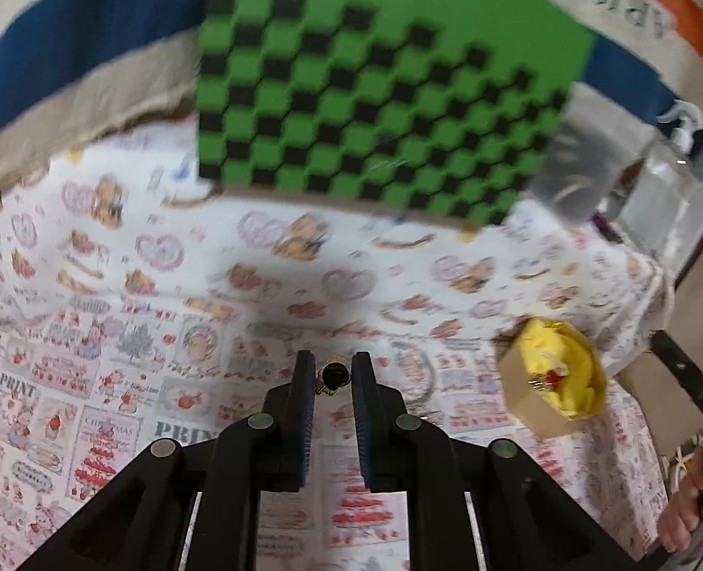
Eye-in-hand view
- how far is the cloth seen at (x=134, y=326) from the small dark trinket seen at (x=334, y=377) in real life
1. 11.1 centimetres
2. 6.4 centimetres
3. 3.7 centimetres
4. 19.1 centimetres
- 4
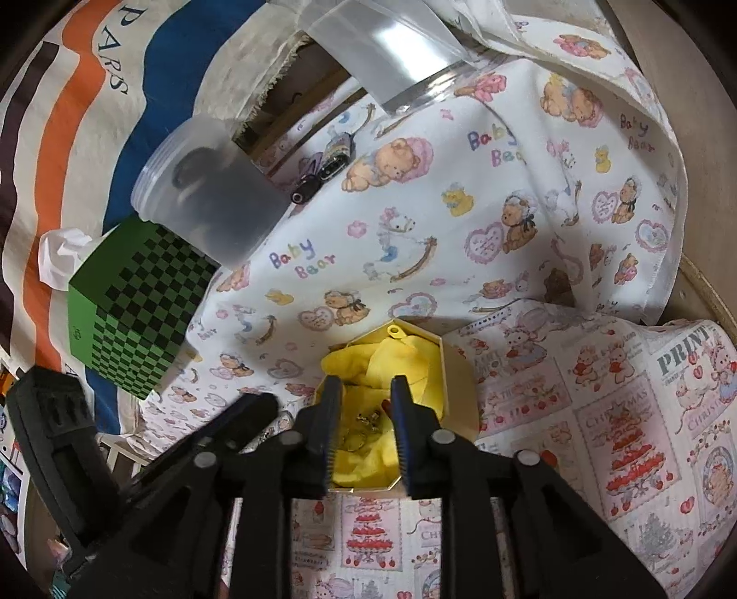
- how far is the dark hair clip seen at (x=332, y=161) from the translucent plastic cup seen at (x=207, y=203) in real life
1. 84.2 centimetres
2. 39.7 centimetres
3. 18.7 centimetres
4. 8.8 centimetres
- 4
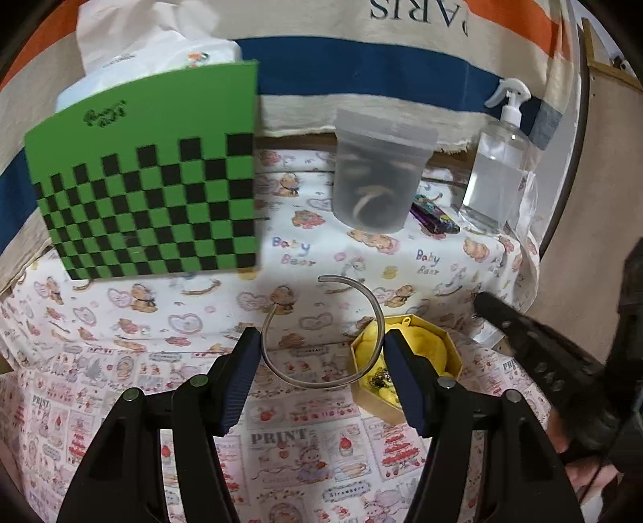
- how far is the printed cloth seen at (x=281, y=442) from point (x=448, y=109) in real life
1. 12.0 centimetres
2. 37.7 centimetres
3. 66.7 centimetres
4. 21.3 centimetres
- 2
